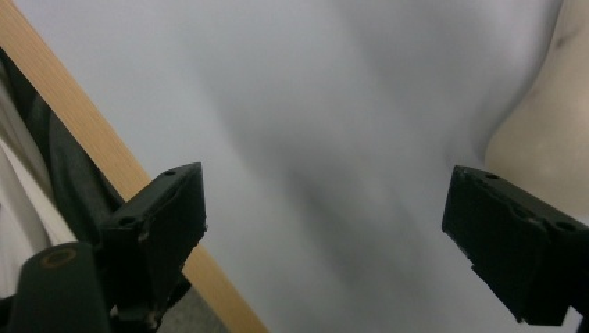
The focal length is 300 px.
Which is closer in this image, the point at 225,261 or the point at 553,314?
the point at 553,314

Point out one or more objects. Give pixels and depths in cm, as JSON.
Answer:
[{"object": "soap", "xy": [548, 131], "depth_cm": 11.3}]

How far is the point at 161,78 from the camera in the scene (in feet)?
0.461

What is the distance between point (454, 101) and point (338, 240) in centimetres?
8.4

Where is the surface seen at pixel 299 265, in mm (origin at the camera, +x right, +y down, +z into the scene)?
(3, 51, 154)

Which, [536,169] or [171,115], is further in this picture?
[171,115]

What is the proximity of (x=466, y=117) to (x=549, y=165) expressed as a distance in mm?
36

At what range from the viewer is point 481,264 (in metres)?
0.078

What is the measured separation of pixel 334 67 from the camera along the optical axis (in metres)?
0.134

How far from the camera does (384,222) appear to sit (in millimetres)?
146

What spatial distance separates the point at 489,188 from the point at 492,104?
0.248 feet

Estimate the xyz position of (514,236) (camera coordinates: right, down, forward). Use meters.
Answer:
(0.049, 0.016, 0.067)

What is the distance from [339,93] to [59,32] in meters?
0.134

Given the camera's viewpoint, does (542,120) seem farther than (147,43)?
No

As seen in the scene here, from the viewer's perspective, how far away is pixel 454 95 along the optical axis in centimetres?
13.3

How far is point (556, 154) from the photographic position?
0.111 m

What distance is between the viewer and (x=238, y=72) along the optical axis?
0.138 metres

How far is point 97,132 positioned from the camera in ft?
0.503
